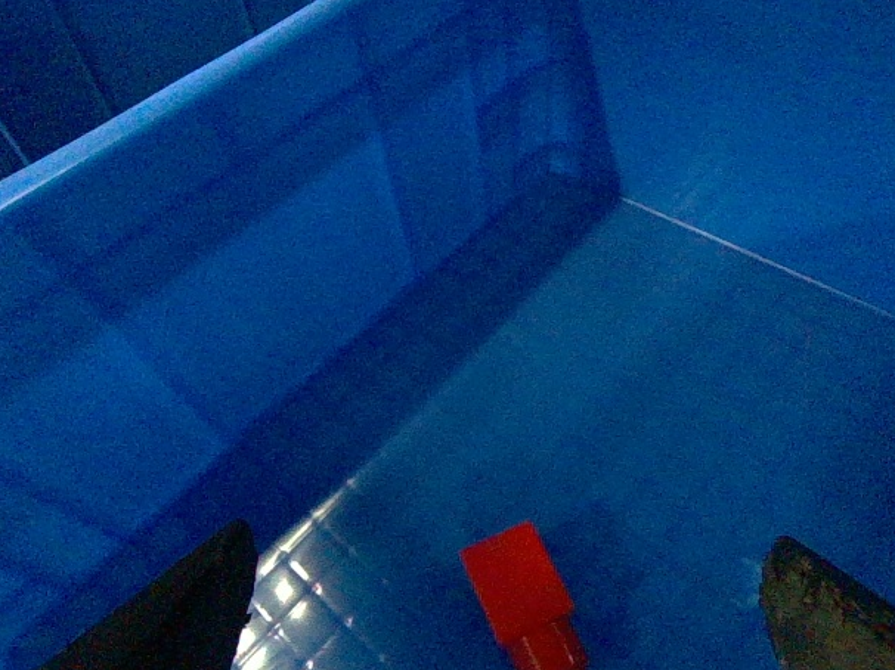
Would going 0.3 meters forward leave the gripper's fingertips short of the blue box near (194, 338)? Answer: No.
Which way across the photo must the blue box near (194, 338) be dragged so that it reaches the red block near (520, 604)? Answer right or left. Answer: Right.
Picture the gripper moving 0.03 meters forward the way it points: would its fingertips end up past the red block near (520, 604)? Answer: No.
